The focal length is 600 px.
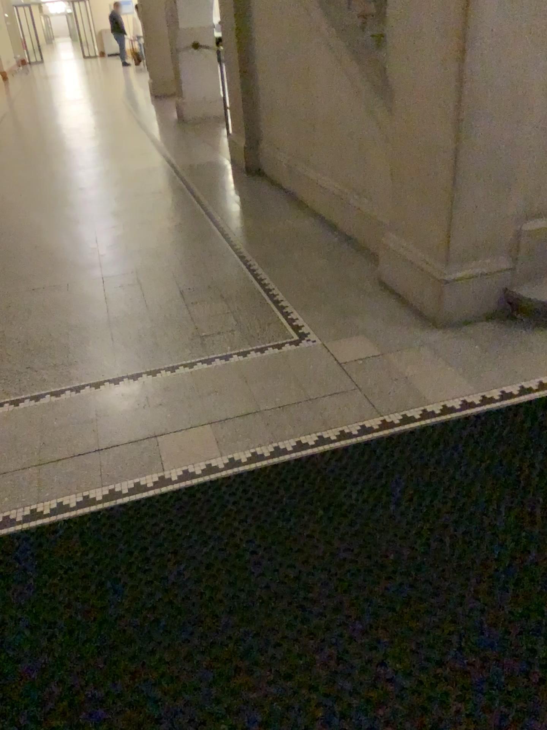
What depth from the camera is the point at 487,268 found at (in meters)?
2.65

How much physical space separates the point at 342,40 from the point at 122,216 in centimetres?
205

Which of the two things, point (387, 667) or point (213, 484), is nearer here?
point (387, 667)

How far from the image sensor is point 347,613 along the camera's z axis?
1.48 m

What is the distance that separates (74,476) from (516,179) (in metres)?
2.08

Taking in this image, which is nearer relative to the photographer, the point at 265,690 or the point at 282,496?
the point at 265,690

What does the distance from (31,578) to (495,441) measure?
1.47 meters

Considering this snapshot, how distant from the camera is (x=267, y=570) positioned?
1.61 metres

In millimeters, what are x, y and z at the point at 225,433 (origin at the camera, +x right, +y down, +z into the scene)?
(-168, 272, 2150)

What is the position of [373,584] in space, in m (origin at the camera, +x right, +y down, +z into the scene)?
(0.26, 0.58, 1.55)

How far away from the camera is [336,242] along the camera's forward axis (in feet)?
12.3

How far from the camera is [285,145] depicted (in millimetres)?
4711

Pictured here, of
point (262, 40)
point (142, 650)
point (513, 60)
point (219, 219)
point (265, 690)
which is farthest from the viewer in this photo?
point (262, 40)

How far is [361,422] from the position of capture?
214cm

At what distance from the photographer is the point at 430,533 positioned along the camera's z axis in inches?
66.2

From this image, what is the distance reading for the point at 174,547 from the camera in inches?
67.3

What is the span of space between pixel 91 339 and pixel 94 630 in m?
1.62

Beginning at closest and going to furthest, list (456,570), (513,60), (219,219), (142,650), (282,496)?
(142,650) < (456,570) < (282,496) < (513,60) < (219,219)

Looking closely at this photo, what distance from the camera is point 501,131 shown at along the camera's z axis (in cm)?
238

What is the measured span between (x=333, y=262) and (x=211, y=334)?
39.9 inches

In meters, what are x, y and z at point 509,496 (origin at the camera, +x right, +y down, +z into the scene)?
(0.70, 0.41, 1.78)

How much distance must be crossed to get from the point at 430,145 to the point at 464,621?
1.85m

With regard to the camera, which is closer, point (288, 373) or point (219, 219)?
point (288, 373)
